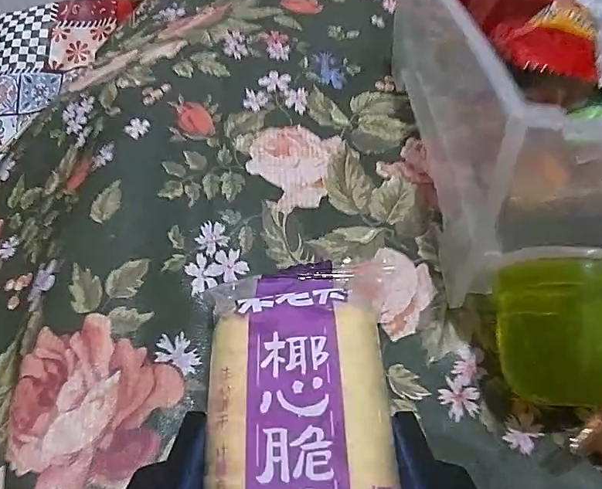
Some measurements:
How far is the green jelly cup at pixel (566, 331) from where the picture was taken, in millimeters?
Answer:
107 millimeters.
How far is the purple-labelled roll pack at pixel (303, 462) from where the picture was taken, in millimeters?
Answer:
90 millimeters.
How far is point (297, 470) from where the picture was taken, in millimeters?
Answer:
89 millimeters.
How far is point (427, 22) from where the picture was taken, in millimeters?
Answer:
166 millimeters.
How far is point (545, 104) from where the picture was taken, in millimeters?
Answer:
132 millimeters.
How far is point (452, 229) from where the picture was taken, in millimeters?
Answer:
153 millimeters.
